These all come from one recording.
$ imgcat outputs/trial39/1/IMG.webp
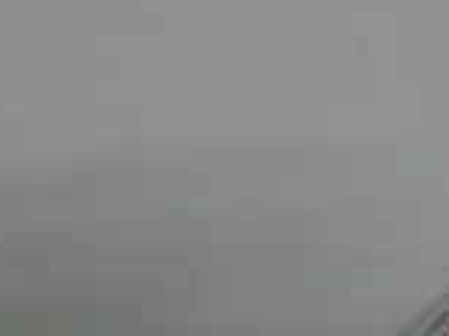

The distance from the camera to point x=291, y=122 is 0.19 m.
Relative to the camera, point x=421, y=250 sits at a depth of 0.18 m.
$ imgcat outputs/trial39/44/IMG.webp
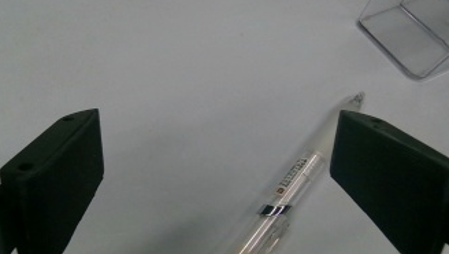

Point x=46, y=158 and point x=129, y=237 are 0.08 m apart.
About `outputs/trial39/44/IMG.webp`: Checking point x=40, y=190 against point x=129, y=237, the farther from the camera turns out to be point x=129, y=237.
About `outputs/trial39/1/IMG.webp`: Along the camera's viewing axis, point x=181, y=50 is 0.20 m out.
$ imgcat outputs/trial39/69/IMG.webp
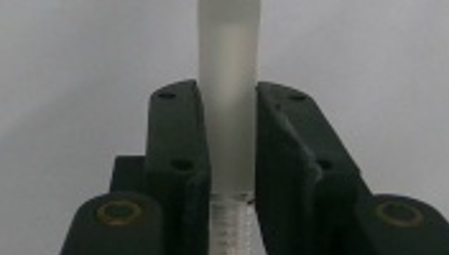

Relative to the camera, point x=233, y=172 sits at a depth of 0.10 m.
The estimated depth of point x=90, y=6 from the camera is 0.16 m.
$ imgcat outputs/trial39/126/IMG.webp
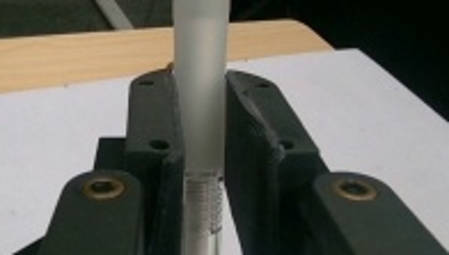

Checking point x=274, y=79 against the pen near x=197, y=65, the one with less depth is the pen near x=197, y=65.
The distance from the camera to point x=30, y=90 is 0.38 m.
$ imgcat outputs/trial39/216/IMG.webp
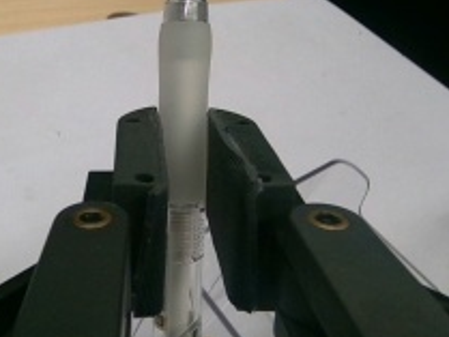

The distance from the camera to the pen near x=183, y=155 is 0.10 m.
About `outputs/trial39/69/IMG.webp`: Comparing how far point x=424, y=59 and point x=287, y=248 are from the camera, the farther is point x=424, y=59.
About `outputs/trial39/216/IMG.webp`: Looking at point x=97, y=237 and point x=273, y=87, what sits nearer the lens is point x=97, y=237.
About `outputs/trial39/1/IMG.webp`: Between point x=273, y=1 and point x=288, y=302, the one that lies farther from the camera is point x=273, y=1.
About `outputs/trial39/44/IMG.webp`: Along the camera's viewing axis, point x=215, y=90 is 0.18 m out.
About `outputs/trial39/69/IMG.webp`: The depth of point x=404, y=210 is 0.08 m.
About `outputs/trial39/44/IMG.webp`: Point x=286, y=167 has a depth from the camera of 0.16 m.
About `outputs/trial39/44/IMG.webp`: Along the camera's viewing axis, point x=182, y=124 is 0.16 m out.
